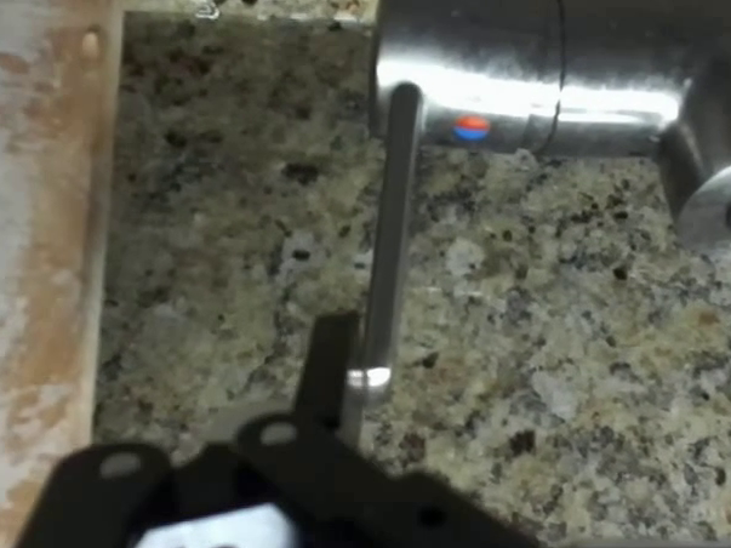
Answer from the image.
Tell me the distance between pixel [618, 247] and the metal faucet at [721, 29].
1) 0.308m 2) 0.639m 3) 0.148m 4) 0.071m
4
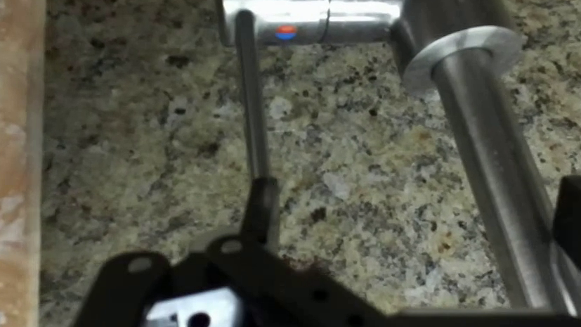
Tell me the distance between the lever handle at [251, 96] and pixel [501, 231].
1) 0.181m 2) 0.338m 3) 0.097m
3
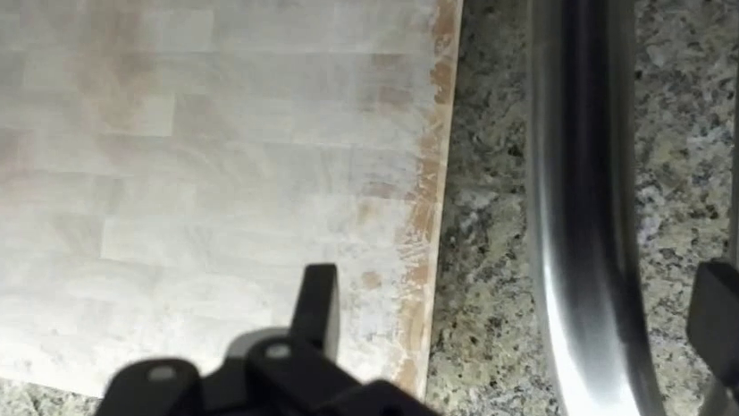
Tell me the distance between the wooden cutting board at [195, 123] and pixel [502, 262].
1) 0.197m 2) 0.282m
1
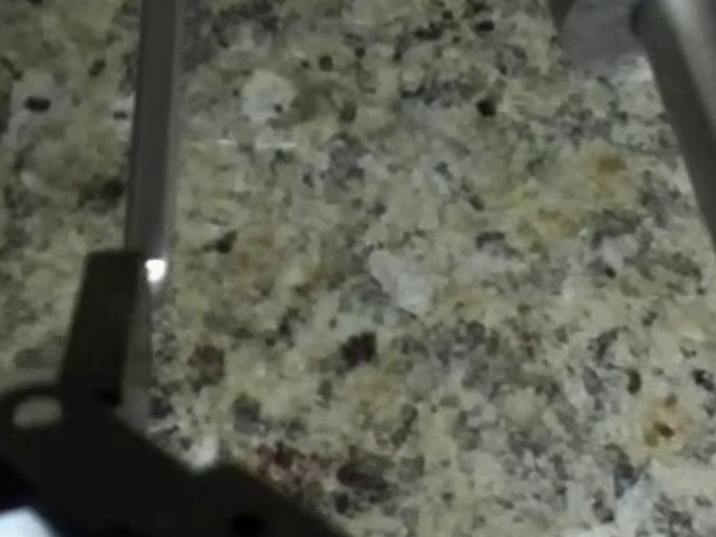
Tell me the distance between pixel [50, 391] and pixel [269, 194].
1) 0.118m 2) 0.055m
1
